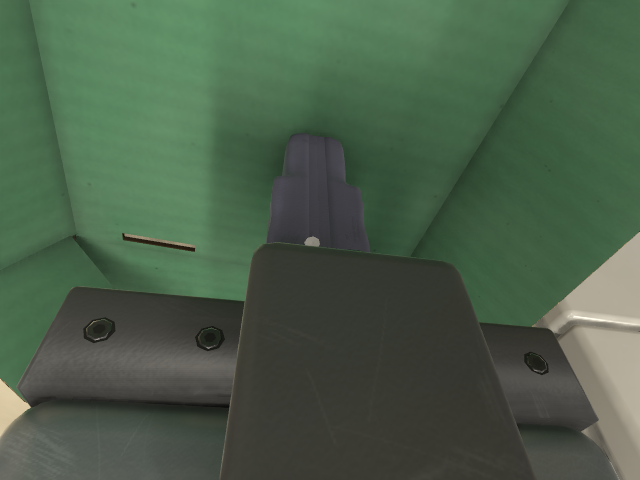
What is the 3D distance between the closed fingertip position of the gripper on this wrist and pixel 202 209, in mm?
51

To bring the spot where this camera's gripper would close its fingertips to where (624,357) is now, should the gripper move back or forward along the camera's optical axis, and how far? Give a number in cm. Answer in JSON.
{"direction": "forward", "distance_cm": 36.8}

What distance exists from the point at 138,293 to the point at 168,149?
3.60 inches

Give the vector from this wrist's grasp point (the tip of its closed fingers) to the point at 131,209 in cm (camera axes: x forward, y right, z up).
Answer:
(1.3, -7.6, -1.6)

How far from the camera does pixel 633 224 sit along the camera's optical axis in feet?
0.387

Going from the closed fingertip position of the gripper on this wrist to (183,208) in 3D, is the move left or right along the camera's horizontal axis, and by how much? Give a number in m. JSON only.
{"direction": "left", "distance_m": 0.054}

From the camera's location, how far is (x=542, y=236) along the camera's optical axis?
0.459ft

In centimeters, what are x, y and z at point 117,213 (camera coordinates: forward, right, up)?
(17.0, -8.6, 1.1)

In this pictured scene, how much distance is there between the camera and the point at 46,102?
0.135m

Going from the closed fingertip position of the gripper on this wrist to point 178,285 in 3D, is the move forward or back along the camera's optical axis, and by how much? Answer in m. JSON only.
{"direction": "forward", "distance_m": 0.049}

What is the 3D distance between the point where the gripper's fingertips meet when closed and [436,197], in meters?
0.055

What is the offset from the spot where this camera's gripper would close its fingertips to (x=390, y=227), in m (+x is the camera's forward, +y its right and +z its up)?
(0.023, 0.035, -0.023)

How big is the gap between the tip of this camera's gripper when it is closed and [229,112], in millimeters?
36

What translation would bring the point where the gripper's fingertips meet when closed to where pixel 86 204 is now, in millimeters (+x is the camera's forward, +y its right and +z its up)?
(11, -94, -14)

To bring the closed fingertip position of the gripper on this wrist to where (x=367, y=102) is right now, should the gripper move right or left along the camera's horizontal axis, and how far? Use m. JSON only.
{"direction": "right", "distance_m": 0.020}

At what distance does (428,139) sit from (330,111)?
0.038 meters

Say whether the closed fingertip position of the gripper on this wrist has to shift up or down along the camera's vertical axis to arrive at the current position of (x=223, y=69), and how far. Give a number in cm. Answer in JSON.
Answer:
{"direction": "up", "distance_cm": 2.7}

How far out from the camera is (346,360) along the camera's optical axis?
0.045 m

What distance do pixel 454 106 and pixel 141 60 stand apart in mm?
105

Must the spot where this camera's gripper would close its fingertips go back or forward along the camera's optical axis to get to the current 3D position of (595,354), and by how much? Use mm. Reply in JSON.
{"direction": "forward", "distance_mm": 362}
